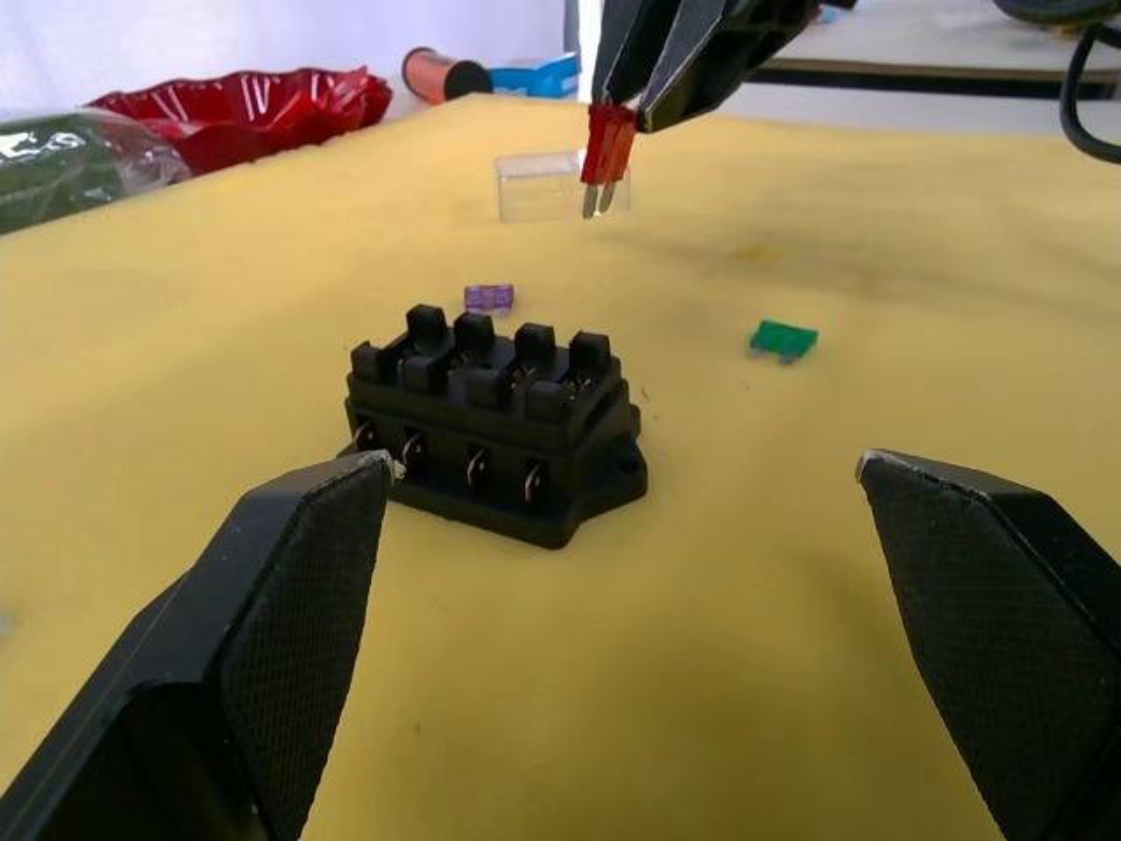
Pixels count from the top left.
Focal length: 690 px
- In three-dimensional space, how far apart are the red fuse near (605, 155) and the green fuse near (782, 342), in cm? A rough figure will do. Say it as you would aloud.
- Twelve centimetres
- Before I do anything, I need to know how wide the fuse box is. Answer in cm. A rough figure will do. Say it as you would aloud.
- Five centimetres
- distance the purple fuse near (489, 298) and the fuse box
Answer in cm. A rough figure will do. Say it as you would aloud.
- Twelve centimetres
